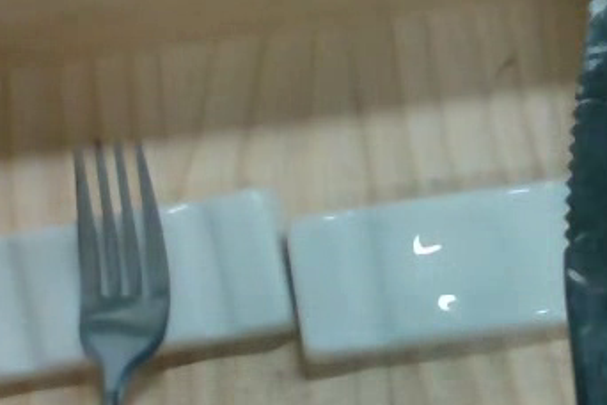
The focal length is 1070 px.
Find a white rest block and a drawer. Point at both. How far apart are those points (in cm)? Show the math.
White rest block: pixel (462, 267), depth ≈ 32.9 cm
Drawer: pixel (339, 66), depth ≈ 35.9 cm
Gap in the image plane ≈ 8.0 cm
Depth gap = 35.9 − 32.9 = 3.0 cm
Total distance = √(gap in the image plane² + depth gap²) = √(8.0² + 3.0²) = 8.5 cm
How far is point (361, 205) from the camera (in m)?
0.35
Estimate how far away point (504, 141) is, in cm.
35.4
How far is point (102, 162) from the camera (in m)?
0.32
